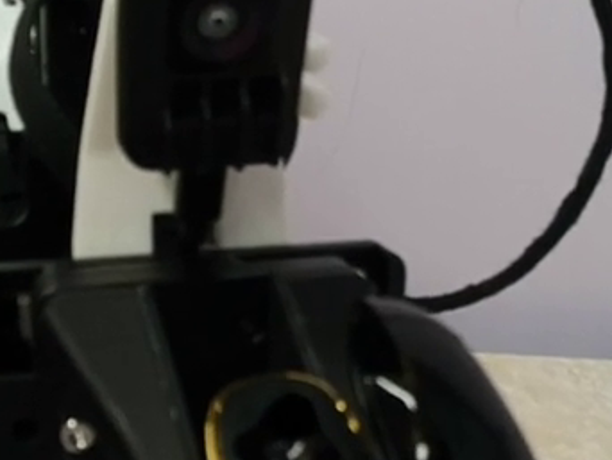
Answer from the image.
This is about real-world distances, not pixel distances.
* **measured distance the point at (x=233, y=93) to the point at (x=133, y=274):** 0.04 m
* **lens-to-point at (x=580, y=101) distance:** 0.72 m
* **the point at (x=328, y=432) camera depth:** 0.13 m
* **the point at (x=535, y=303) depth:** 0.81 m
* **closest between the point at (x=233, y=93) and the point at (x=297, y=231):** The point at (x=233, y=93)
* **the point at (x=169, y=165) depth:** 0.18 m
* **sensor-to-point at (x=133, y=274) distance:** 0.19 m
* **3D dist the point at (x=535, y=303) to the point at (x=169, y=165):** 0.68 m
